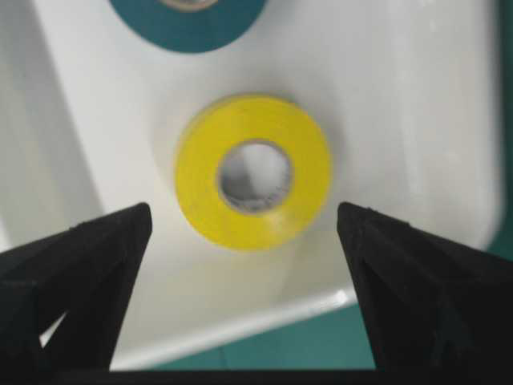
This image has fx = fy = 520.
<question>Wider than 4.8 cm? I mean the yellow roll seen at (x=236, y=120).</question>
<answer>yes</answer>
